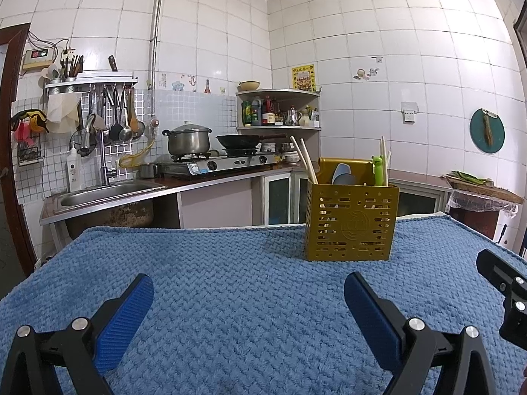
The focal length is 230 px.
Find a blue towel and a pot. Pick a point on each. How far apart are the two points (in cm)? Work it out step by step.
Blue towel: pixel (240, 309), depth ~ 26.6 cm
Pot: pixel (188, 140), depth ~ 120.8 cm
Difference across the image ~ 59.7 cm
Depth difference = 120.8 - 26.6 = 94.2 cm
Straight-line distance = sqrt(difference across the image**2 + depth difference**2) = sqrt(59.7**2 + 94.2**2) = 111.5 cm
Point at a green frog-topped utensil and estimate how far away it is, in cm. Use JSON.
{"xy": [379, 170], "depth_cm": 36.9}
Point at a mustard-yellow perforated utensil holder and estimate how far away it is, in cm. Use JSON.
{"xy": [351, 220], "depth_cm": 34.6}
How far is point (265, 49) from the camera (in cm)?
203.1
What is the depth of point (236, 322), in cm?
24.4
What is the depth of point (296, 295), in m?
0.289
